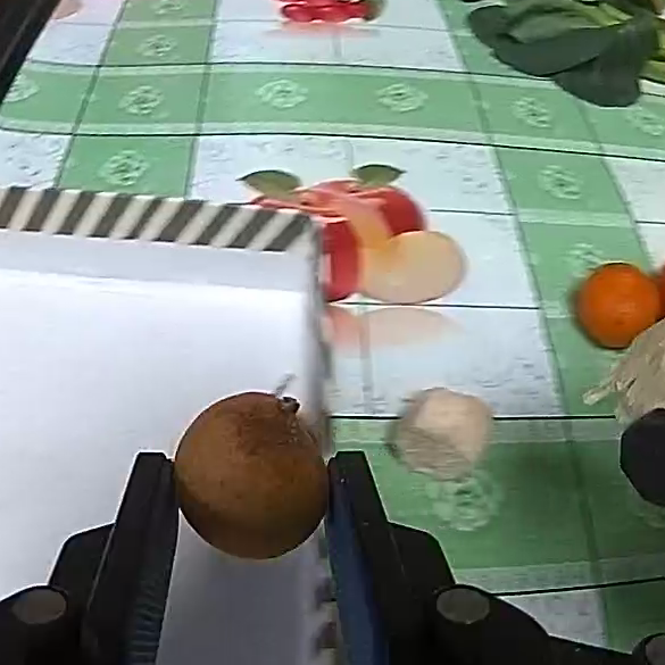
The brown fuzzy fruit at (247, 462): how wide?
0.9 inches
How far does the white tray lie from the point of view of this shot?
8.8 inches
